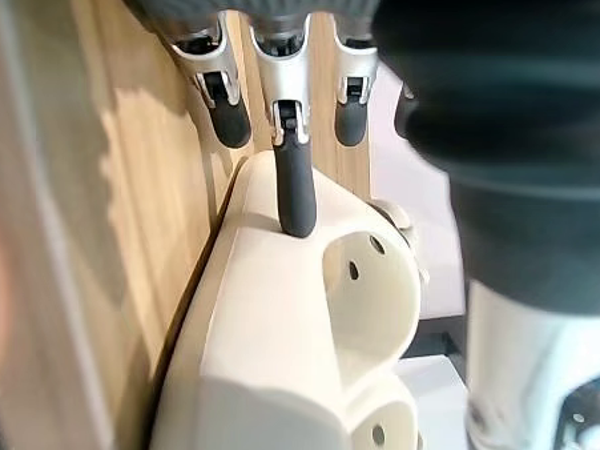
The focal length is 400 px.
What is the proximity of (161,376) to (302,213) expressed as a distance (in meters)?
0.06

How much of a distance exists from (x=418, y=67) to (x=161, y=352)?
5.3 cm

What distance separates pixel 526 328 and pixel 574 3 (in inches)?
1.52

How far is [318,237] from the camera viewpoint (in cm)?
13.5

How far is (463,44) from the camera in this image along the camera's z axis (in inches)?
1.55

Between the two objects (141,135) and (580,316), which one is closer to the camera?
(580,316)

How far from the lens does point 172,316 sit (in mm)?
71

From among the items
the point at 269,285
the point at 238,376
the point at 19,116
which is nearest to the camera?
the point at 19,116

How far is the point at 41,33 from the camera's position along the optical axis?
59 millimetres

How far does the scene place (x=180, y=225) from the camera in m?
0.11

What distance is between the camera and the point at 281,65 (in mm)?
100

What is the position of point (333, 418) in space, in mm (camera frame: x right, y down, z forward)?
(7, 40, 84)

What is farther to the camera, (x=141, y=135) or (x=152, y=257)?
(x=141, y=135)

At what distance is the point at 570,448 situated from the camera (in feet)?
0.20

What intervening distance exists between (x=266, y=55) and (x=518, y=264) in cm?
6.8

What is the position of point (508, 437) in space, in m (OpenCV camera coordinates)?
(0.034, 0.034, 0.065)

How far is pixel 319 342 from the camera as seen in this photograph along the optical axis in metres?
0.10

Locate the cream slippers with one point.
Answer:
(303,340)
